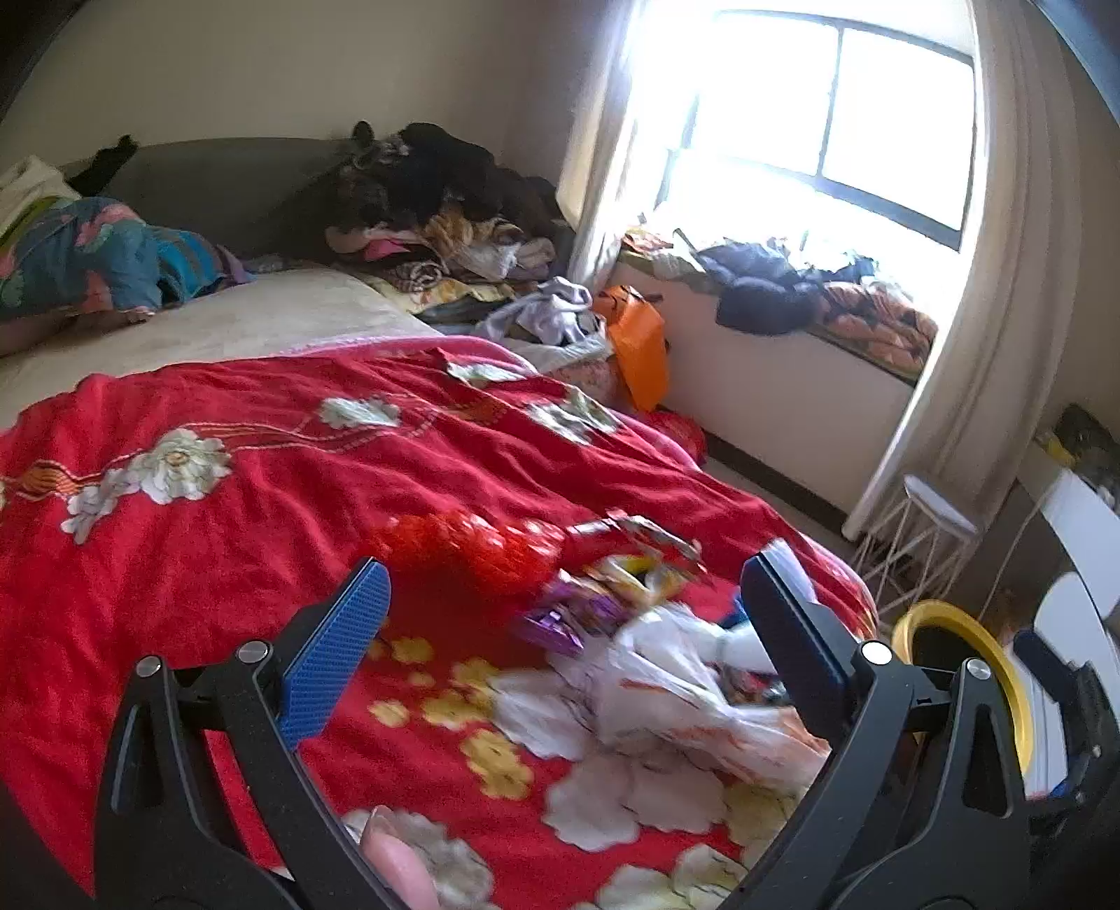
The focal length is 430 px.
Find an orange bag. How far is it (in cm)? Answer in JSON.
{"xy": [635, 327], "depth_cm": 155.1}
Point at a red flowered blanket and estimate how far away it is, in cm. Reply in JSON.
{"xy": [266, 456], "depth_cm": 36.9}
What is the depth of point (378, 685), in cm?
21.2
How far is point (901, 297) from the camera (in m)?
1.12
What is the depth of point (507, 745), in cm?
19.9
